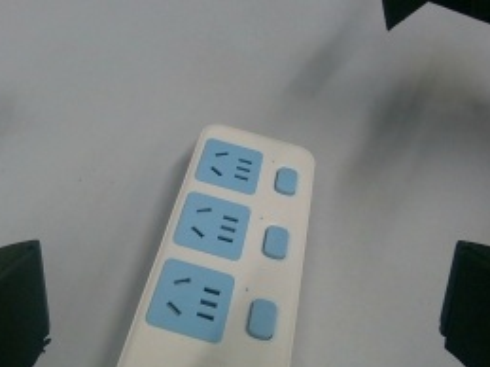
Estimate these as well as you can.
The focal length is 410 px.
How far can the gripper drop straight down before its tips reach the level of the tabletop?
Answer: The tips are 107 millimetres up.
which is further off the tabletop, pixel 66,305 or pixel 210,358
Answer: Pixel 210,358 is higher.
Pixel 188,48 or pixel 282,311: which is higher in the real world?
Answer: It's pixel 282,311.
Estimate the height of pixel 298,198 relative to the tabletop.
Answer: Its height is 30 millimetres.
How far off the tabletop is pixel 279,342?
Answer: Its height is 30 millimetres.
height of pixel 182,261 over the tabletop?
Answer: Its height is 31 millimetres.
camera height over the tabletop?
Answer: The camera is at 205 millimetres.
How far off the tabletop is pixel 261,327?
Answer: Its height is 32 millimetres.
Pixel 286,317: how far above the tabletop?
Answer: It's 30 millimetres up.
